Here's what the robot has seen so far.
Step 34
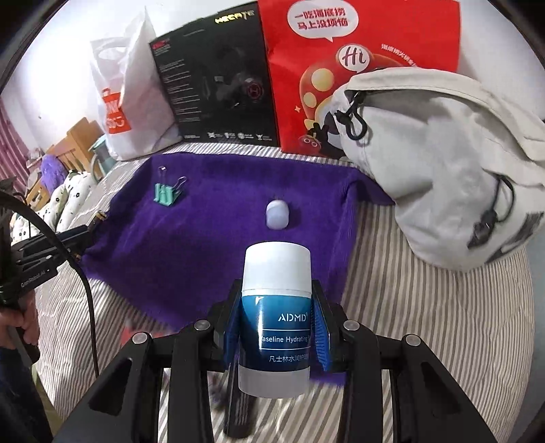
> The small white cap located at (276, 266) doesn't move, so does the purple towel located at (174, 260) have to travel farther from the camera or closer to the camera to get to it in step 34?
Closer.
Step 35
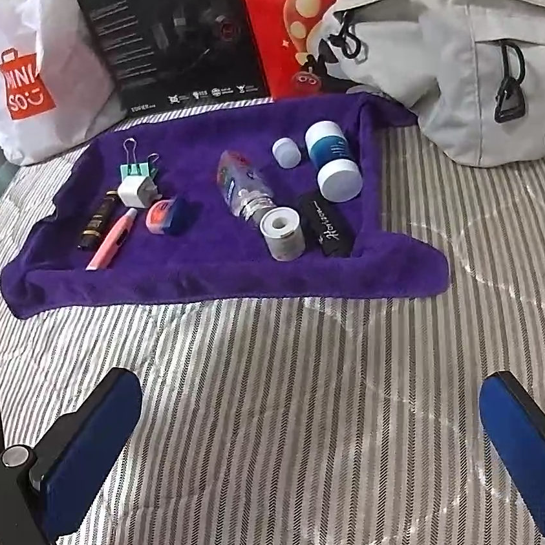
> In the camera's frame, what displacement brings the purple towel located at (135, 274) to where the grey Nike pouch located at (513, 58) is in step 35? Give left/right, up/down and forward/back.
11.4 inches to the right / 6.5 inches up / 1.3 inches back.
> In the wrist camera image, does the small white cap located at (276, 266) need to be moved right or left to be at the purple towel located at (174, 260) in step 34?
Left.
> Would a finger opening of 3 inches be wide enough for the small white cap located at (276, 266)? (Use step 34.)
Yes.
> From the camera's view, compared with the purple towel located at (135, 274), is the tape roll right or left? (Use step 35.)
Right.
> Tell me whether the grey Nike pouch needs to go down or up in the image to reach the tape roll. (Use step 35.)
Down.
